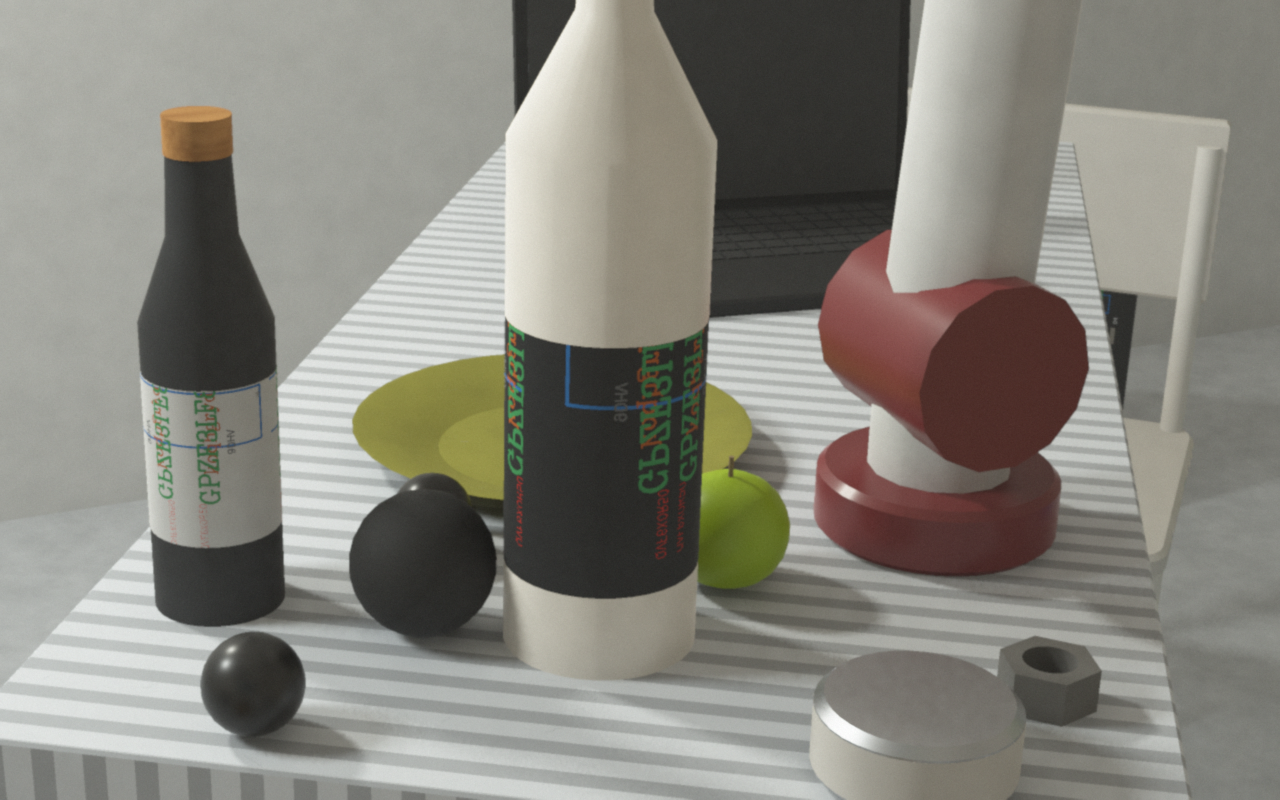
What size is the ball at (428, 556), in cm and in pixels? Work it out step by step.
Actual span ≈ 6.5 cm
Opposite edges: (370, 615), (474, 511)
Span in pixels = √((474 - 370)² + (615 - 511)²) = 147 px
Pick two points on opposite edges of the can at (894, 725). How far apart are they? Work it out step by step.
Actual span ≈ 8.4 cm
Opposite edges: (811, 725), (1025, 725)
Span in pixels = 1025 - 811 = 214 px
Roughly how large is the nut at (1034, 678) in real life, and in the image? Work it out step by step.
Actual span ≈ 4.3 cm
Opposite edges: (998, 671), (1098, 691)
Span in pixels = √((1098 - 998)² + (691 - 671)²) = 102 px
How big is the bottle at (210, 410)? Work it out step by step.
Actual span ≈ 23.5 cm
Opposite edges: (193, 106), (223, 626)
Span in pixels = √((223 - 193)² + (626 - 106)²) = 521 px
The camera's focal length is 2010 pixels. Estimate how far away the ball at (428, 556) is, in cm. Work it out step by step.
Depth = focal length × actual span / span in pixels = 2010 × 6.5 / 147 = 88.9 cm
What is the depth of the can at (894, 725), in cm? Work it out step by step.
Depth = focal length × actual span / span in pixels = 2010 × 8.4 / 214 = 78.9 cm
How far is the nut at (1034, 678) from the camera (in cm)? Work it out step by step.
Depth = focal length × actual span / span in pixels = 2010 × 4.3 / 102 = 84.7 cm
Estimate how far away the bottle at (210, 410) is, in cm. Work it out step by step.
Depth = focal length × actual span / span in pixels = 2010 × 23.5 / 521 = 90.7 cm
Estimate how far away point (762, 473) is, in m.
1.100
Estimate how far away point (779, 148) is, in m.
1.546
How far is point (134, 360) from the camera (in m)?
3.227
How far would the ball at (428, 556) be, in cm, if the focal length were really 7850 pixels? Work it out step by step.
Depth = focal length × actual span / span in pixels = 7850 × 6.5 / 147 = 347.1 cm
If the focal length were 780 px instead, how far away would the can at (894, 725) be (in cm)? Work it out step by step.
Depth = focal length × actual span / span in pixels = 780 × 8.4 / 214 = 30.6 cm
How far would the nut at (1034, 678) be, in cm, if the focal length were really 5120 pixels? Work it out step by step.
Depth = focal length × actual span / span in pixels = 5120 × 4.3 / 102 = 215.8 cm
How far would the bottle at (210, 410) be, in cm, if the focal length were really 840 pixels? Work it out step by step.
Depth = focal length × actual span / span in pixels = 840 × 23.5 / 521 = 37.9 cm
